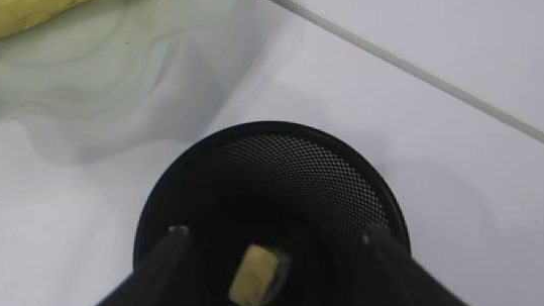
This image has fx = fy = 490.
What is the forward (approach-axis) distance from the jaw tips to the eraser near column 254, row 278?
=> 7.1 cm
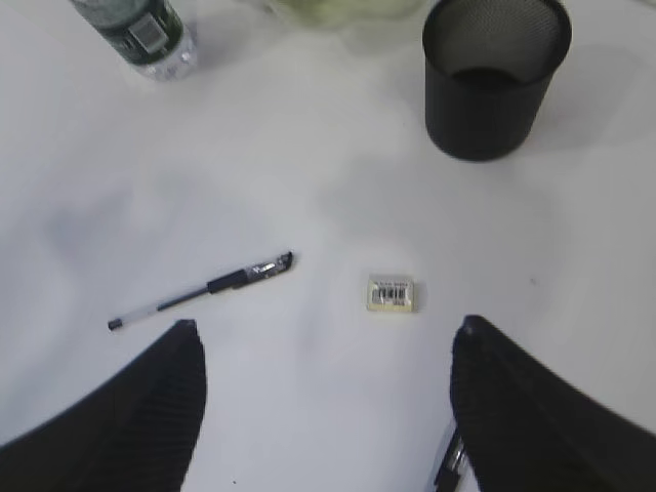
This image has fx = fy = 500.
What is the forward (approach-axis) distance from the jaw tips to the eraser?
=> 20.1 cm
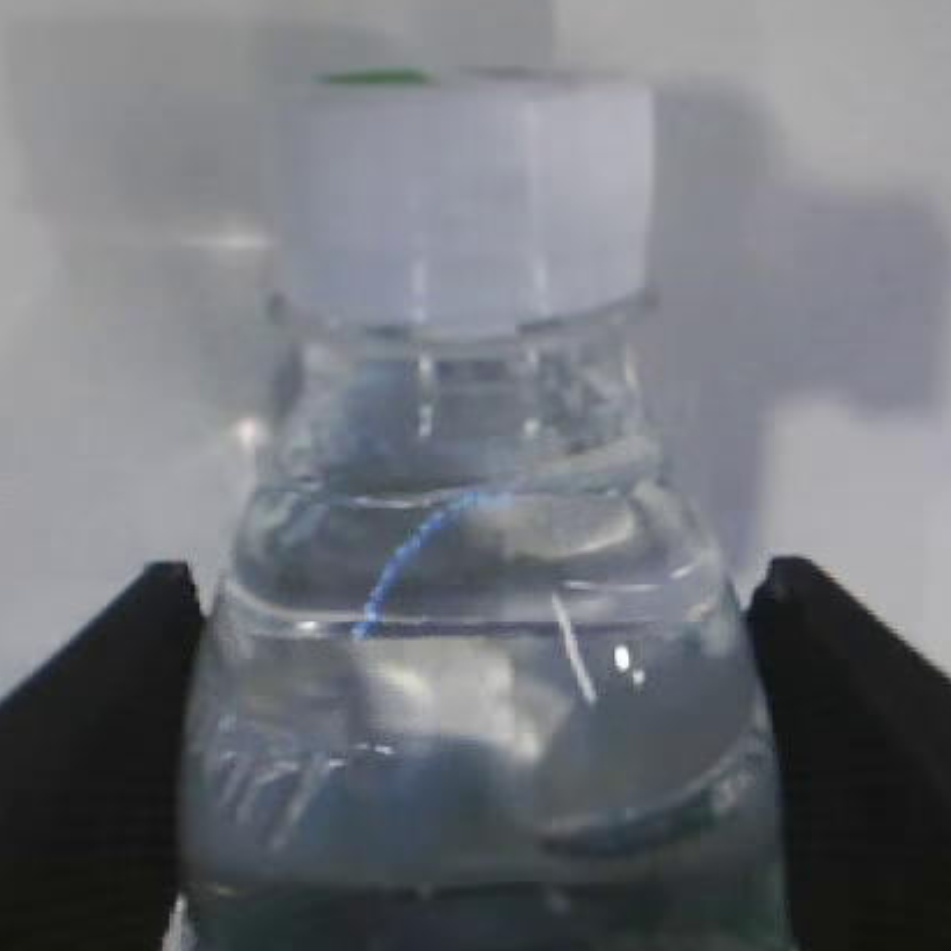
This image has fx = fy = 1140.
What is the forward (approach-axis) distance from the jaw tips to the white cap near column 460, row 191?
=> 1.1 cm
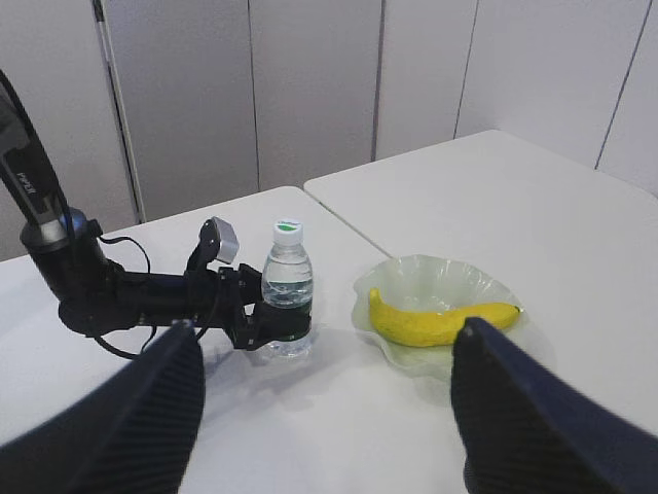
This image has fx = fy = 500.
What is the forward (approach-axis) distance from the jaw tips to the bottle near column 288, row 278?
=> 39.3 cm
